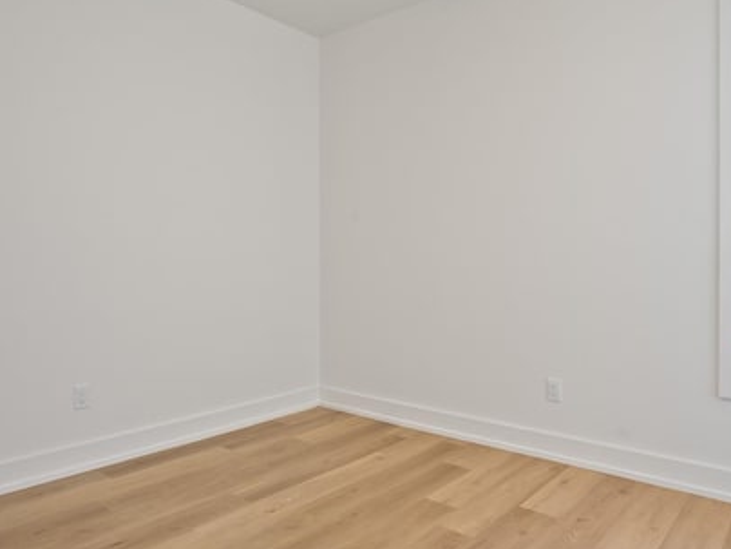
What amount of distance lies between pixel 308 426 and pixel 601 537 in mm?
1938

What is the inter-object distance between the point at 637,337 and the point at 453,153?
152cm

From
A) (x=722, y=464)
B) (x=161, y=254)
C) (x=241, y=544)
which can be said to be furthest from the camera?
(x=161, y=254)

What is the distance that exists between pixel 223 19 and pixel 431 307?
90.3 inches

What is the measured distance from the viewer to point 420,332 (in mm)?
3718

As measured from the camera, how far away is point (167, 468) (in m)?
2.93

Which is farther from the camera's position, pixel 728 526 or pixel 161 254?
pixel 161 254

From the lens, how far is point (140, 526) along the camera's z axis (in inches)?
90.4

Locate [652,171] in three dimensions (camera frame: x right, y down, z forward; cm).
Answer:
(141, -51, 282)

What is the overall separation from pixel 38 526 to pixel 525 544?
1.99m

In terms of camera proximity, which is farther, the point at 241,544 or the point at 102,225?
the point at 102,225

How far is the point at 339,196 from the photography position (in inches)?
164

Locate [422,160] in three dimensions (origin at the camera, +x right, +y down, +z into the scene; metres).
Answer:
(0.37, -0.75, 3.70)

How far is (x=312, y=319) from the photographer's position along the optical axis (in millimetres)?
4244

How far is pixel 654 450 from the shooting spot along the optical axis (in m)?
2.83

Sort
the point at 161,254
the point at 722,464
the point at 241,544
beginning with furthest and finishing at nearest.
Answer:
the point at 161,254 > the point at 722,464 > the point at 241,544

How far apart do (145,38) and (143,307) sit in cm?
153

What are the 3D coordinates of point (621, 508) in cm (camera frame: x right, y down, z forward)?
(114, 104, 254)

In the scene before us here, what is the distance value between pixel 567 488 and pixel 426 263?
1.57 m

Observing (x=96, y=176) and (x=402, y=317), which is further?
(x=402, y=317)

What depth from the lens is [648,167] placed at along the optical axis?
9.27 ft

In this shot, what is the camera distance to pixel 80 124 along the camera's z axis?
2.89m

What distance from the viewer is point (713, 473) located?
2660 millimetres
